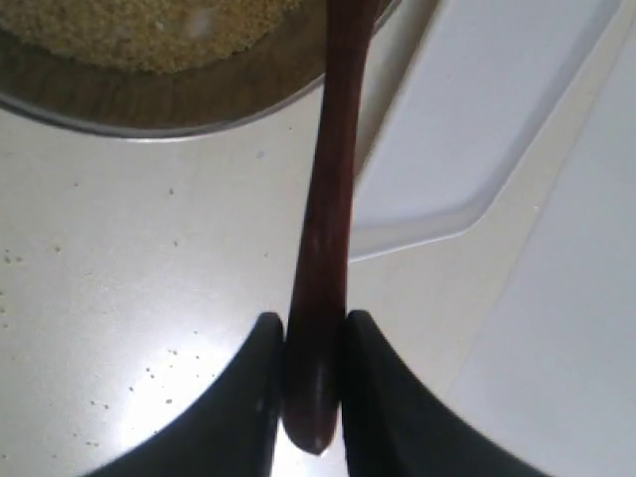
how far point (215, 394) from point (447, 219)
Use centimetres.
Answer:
35.8
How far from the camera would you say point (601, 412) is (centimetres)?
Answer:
62.1
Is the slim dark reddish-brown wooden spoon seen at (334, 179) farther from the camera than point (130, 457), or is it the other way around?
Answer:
slim dark reddish-brown wooden spoon seen at (334, 179)
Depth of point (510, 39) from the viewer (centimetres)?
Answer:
30.5
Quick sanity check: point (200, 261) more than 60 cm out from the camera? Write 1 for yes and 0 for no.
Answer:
0
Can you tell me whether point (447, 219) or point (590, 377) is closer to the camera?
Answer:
point (447, 219)
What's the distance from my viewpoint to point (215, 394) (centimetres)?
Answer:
8.0
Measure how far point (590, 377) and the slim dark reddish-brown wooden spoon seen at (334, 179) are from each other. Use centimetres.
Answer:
63.4
